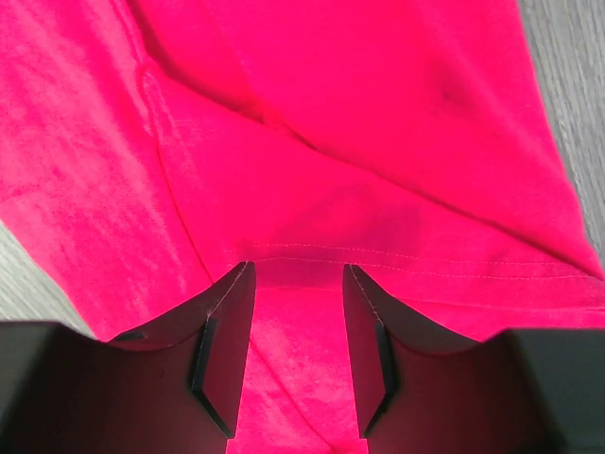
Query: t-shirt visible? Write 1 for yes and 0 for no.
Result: 1
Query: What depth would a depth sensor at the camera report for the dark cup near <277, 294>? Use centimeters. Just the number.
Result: dark cup not found
